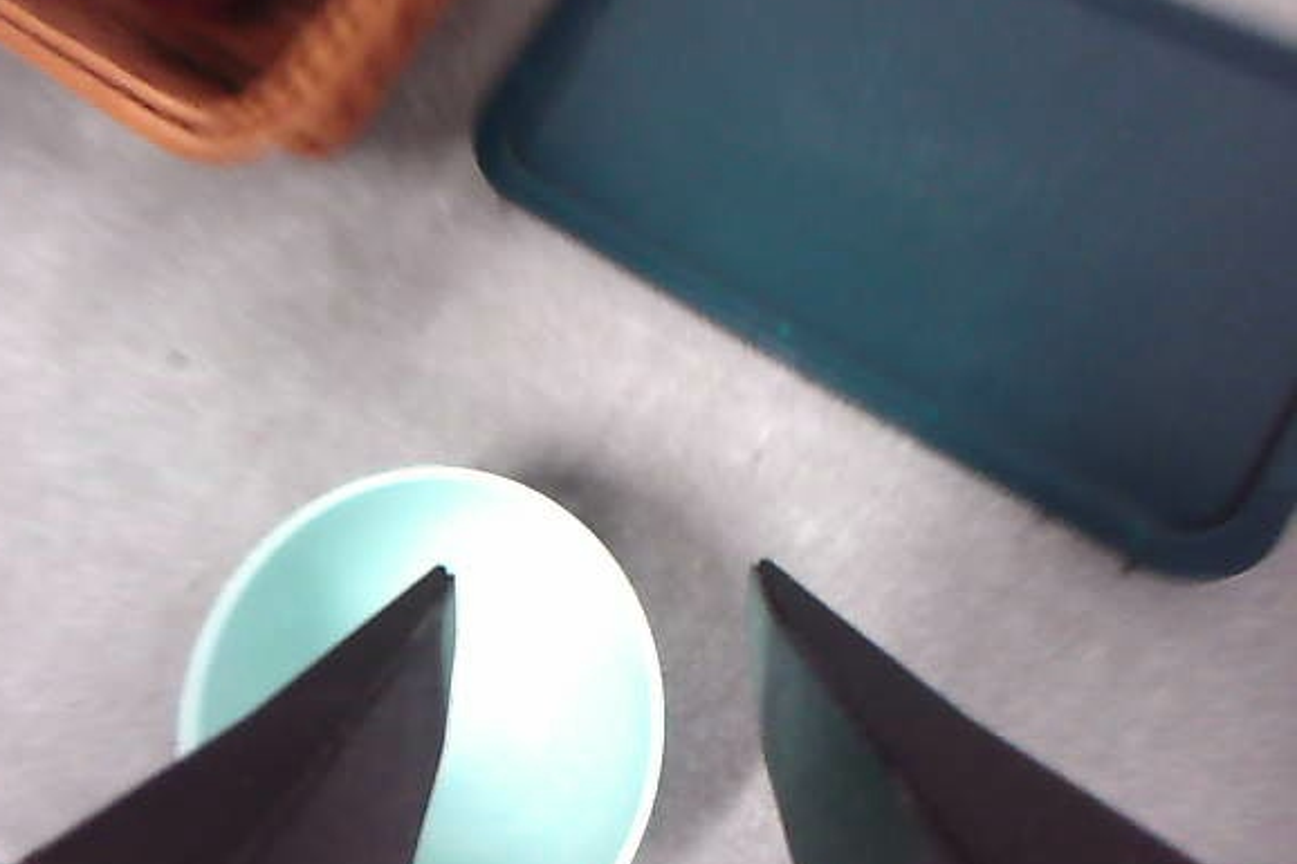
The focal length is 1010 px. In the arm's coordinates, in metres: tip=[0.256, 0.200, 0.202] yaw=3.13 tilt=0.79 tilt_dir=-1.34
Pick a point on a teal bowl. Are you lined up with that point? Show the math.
Teal bowl: at (546, 784)
Where the gripper would land if lowered straight down: (739, 696)
Offset right in the picture ~ -0.055 m
Offset up in the picture ~ -0.024 m
Picture right, in the arm's axes = (cos(yaw), sin(yaw)) = (cos(3.13), sin(3.13)) = (-1.000, 0.012)
Picture up, in the arm's axes = (-sin(yaw), cos(yaw)) = (-0.012, -1.000)
Move = offset right * picture right + offset up * picture up = -0.055 * (-1.000, 0.012) + (-0.024) * (-0.012, -1.000) = (0.055, 0.023) m
New position = tip + move = (0.256, 0.200) + (0.055, 0.023) = (0.311, 0.223) m
Distance to move = sqrt(0.055**2 + 0.023**2) = 0.060 m
Lined up (within 0.02 m)? 0.060 >= 0.02, so no
